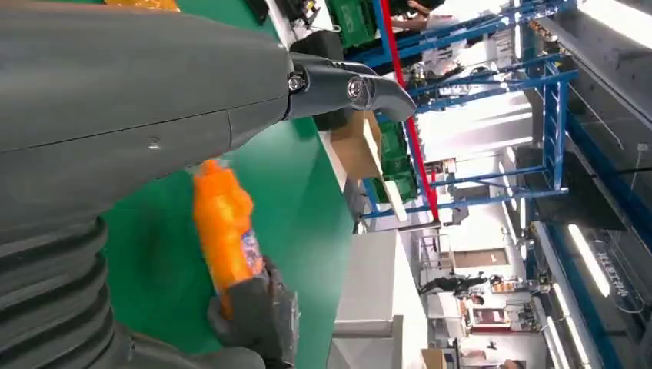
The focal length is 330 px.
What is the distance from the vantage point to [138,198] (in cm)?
38.2

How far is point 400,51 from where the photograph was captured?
2346 millimetres

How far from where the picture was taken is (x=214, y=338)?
1.488 ft

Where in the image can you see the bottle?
[224, 223]
